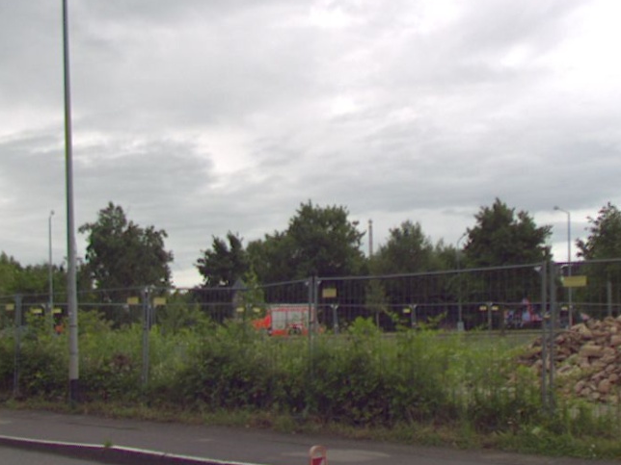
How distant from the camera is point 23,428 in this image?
46.2 ft

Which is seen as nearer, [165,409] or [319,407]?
[319,407]

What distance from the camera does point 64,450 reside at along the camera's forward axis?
38.9ft

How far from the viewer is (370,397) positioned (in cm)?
1232

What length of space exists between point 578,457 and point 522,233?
216 feet

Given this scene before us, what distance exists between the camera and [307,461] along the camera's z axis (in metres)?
10.3

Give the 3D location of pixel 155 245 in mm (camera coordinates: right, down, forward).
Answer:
(-11565, 1007, 71373)

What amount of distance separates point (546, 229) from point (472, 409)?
211 ft

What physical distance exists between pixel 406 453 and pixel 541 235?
65355 mm

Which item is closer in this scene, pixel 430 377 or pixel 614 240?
pixel 430 377

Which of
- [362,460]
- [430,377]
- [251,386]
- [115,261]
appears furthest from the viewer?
[115,261]

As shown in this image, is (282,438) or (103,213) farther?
(103,213)

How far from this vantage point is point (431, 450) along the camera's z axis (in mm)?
10720

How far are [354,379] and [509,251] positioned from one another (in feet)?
204

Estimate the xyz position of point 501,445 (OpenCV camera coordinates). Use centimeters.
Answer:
(207, 225, 1046)

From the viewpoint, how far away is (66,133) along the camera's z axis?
52.0ft

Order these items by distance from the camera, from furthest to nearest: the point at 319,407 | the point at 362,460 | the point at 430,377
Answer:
1. the point at 319,407
2. the point at 430,377
3. the point at 362,460

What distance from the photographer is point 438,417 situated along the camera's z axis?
11579 millimetres

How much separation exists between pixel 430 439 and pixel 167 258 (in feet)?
200

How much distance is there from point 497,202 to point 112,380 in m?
62.0

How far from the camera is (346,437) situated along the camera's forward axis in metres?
11.8

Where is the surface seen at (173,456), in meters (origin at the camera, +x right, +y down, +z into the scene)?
(-1.58, 2.51, 10.83)

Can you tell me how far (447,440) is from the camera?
434 inches
